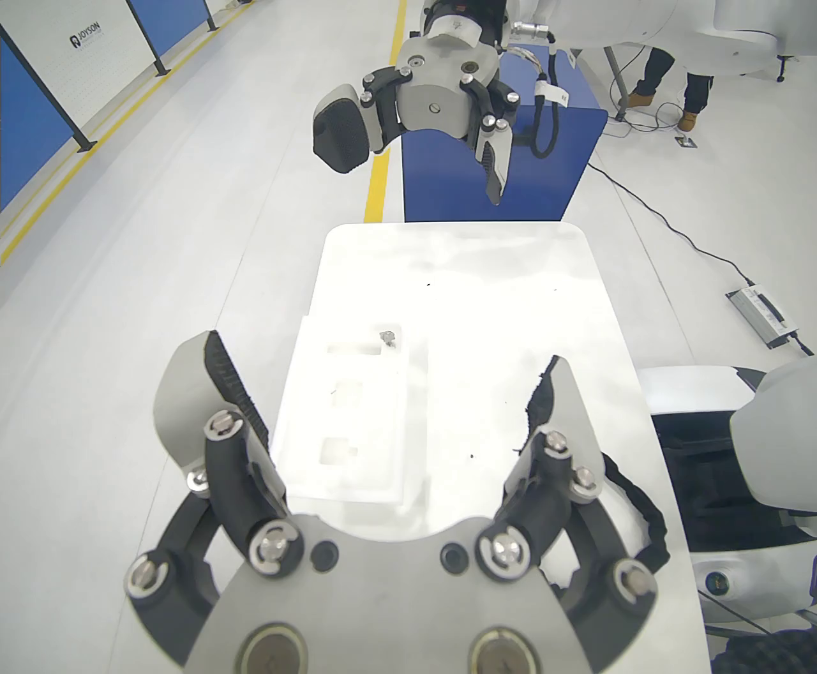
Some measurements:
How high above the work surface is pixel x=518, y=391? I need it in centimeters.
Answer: 0.0 cm
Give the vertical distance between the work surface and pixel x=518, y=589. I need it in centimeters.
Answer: 42.7 cm
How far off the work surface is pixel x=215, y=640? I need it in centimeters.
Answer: 43.3 cm
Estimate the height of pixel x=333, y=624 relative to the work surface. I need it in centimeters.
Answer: 43.0 cm
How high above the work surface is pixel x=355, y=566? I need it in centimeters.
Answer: 42.7 cm
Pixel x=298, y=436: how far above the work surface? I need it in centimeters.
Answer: 3.0 cm
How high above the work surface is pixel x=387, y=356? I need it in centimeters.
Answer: 2.9 cm
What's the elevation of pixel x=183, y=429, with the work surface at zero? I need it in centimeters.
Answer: 41.7 cm
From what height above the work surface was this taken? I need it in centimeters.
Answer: 49.6 cm
